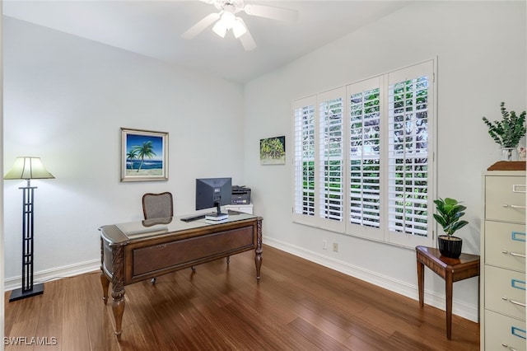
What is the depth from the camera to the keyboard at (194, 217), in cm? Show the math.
Edges: (181, 220), (205, 215)
Real span across the view ≈ 27.9 cm
Span in pixels = √((205 − 181)² + (220 − 215)²) = 25 px
Focal length ≈ 240 px
Depth = focal length × real span ÷ span in pixels = 240 × 27.9 ÷ 25 = 267.8 cm
